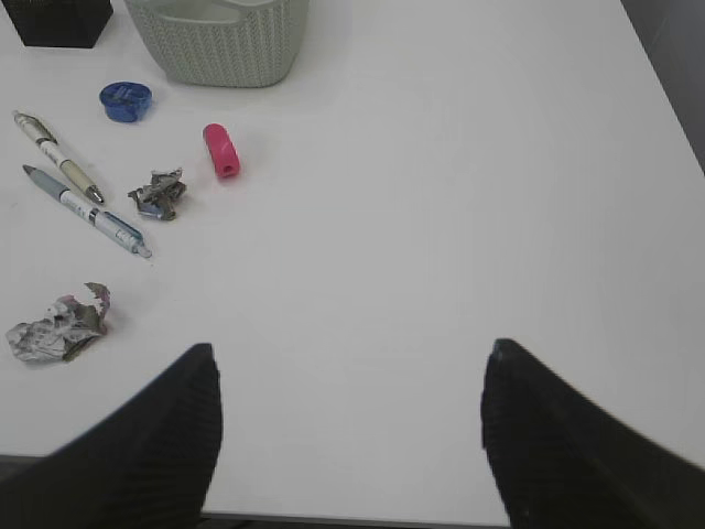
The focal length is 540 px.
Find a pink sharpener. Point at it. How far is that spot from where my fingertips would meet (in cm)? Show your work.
Where the fingertips would meet: pixel (349, 356), depth: about 12.1 cm
Pink sharpener: pixel (220, 151), depth: about 42.4 cm
Ahead = object depth - fingertip depth = 42.4 - 12.1 = 30.3 cm
Right of the fingertips: about -10.4 cm
Down from the fingertips: about -9.7 cm
Total distance = sqrt(ahead^2 + right^2 + down^2) = sqrt(30.3^2 + (-10.4)^2 + (-9.7)^2) = 33.5 cm
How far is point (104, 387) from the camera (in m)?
0.341
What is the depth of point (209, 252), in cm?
40.4
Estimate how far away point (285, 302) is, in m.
0.379
